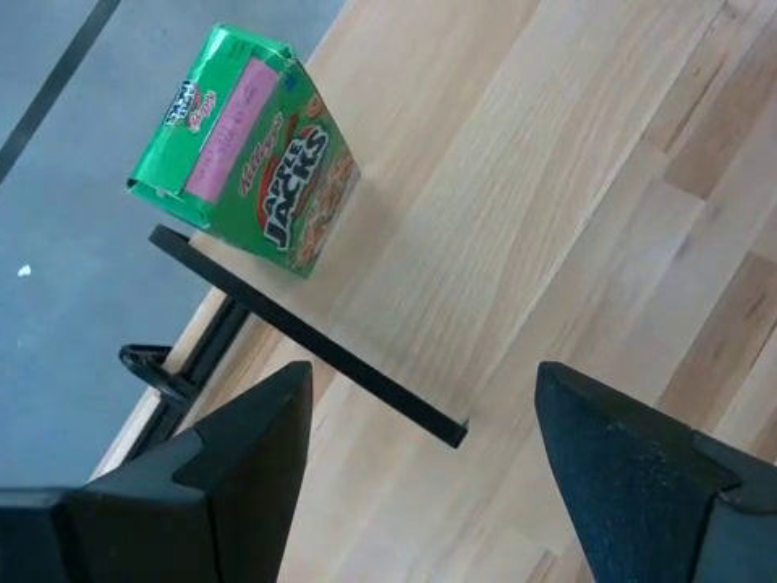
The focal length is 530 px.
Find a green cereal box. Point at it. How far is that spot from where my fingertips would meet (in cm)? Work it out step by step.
Where the fingertips would meet: at (432, 387), depth ~ 11.0 cm
Green cereal box: at (245, 169), depth ~ 20.1 cm
Forward = object depth - fingertip depth = 20.1 - 11.0 = 9.1 cm
Right of the fingertips ~ -6.3 cm
Down from the fingertips ~ -6.8 cm
Total distance = sqrt(forward**2 + right**2 + down**2) = sqrt(9.1**2 + (-6.3)**2 + (-6.8)**2) = 13.0 cm
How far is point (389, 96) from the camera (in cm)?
31.3
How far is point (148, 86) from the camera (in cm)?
155.5
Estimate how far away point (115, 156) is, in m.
1.543
